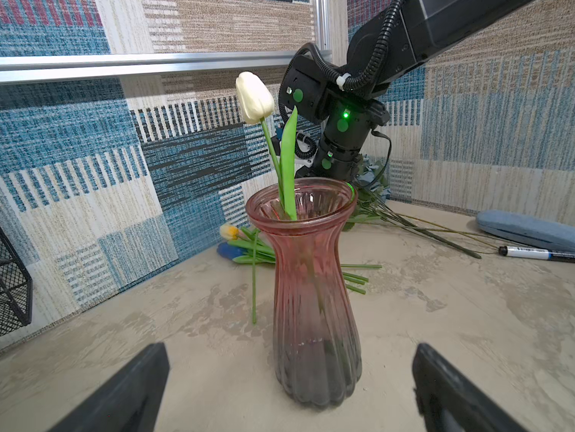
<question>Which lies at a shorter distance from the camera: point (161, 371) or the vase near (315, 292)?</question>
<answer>point (161, 371)</answer>
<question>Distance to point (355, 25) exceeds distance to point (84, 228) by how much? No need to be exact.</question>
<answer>20 cm</answer>
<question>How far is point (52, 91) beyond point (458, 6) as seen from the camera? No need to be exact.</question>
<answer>19 cm</answer>
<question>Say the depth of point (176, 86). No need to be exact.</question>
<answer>54 cm</answer>
